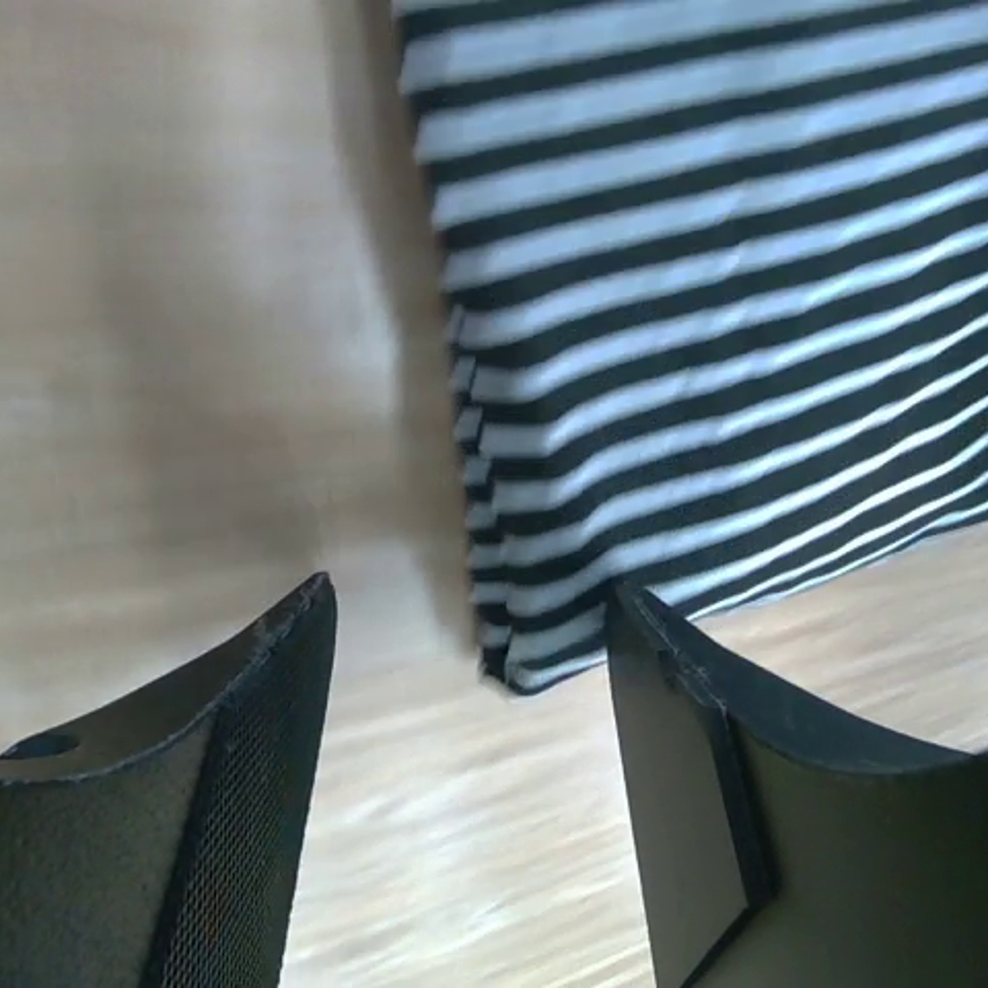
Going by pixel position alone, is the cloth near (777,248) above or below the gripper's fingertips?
above
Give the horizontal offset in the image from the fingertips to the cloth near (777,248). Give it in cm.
5.8 right
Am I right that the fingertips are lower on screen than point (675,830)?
no
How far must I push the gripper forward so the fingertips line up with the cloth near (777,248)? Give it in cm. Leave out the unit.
5.3
